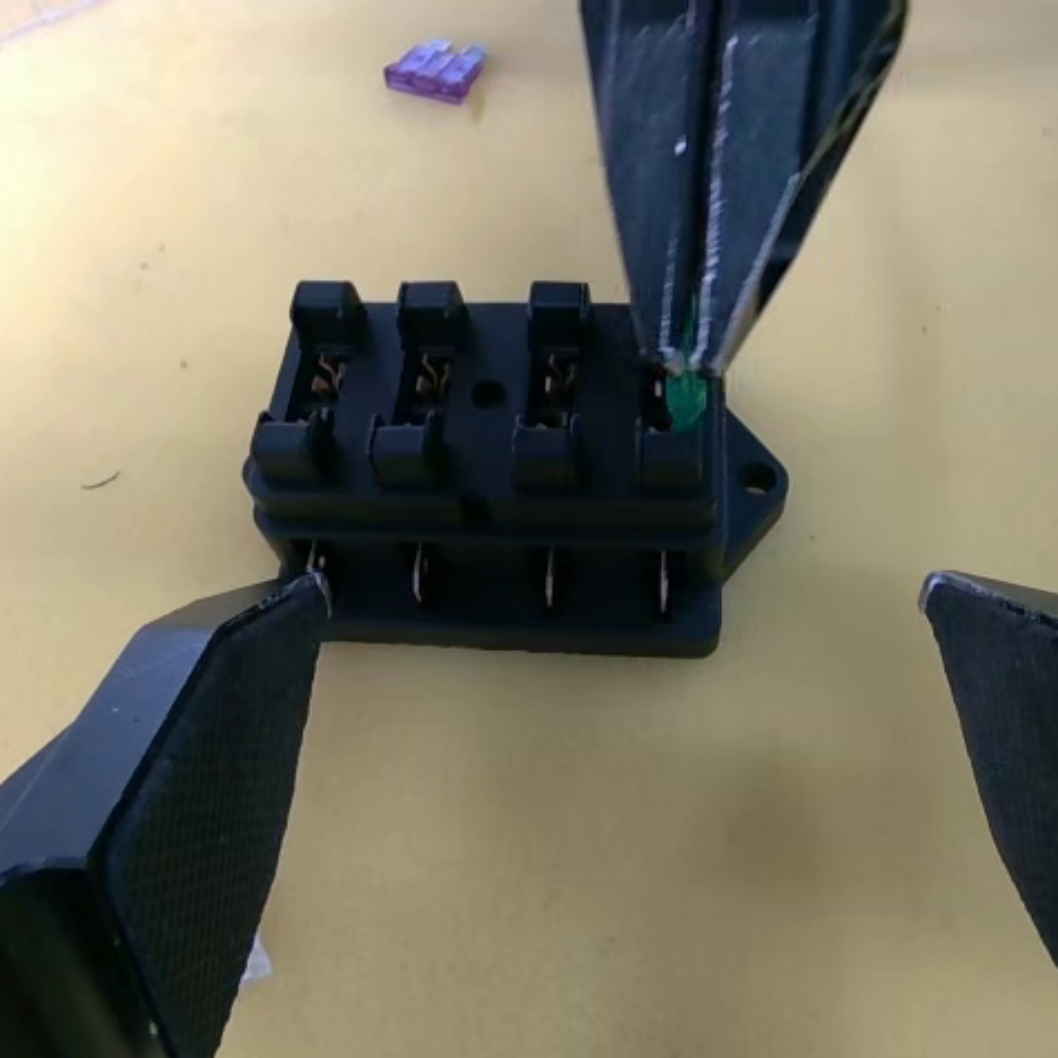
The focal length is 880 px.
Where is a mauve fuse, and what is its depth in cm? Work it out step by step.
Position in the image: (437, 70)
Opposite edges: (391, 64), (477, 76)
Apparent size = sqrt((477 - 391)**2 + (76 - 64)**2) = 87 px
Actual size ~ 2.0 cm
Depth = focal length * actual size / apparent size = 880 * 2.0 / 87 = 20.2 cm
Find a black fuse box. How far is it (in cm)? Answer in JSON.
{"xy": [497, 479], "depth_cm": 11.4}
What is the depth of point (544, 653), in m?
0.13
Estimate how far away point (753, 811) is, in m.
0.12
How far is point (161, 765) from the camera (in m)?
0.06
